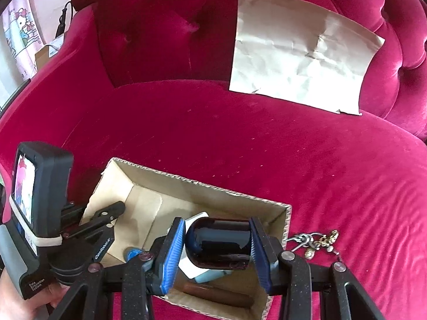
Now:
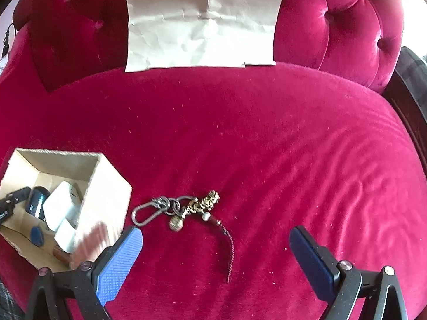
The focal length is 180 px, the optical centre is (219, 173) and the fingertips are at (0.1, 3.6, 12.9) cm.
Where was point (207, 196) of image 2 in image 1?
[332, 234]
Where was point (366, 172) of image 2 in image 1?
[412, 218]
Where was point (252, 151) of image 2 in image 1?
[354, 200]
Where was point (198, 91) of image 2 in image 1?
[312, 135]
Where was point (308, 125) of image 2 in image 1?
[384, 180]
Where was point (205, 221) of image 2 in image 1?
[329, 252]
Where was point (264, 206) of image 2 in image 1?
[359, 241]
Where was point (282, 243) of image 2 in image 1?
[366, 267]
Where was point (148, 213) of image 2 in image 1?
[293, 246]
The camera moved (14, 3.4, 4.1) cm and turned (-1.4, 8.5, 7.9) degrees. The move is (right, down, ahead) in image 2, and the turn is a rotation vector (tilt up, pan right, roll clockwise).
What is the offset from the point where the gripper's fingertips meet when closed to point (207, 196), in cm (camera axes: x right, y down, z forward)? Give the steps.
Same point in image 1: (332, 234)
Lens distortion: too large to triangulate
Depth by eye: about 18.1 cm
Right of the camera = (x - centre x) * depth / focal length = (207 - 219) * 18.1 / 180 = -1.2 cm
Down from the camera = (y - centre y) * depth / focal length = (196 - 173) * 18.1 / 180 = 2.3 cm
Offset = (right, down, depth) - fingertips = (-1.2, 2.3, 18.1) - (0.1, 3.6, 12.9) = (-1.3, -1.3, 5.2) cm
Would closing now pinch that exact spot? no
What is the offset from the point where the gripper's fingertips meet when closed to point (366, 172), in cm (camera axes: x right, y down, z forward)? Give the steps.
Same point in image 1: (412, 218)
Lens distortion: too large to triangulate
Depth by eye: about 19.8 cm
Right of the camera: about 21.7 cm
Down from the camera: about -0.1 cm
Offset = (right, down, depth) - fingertips = (21.7, -0.1, 19.8) - (0.1, 3.6, 12.9) = (21.6, -3.7, 6.9) cm
Would closing now pinch that exact spot? no
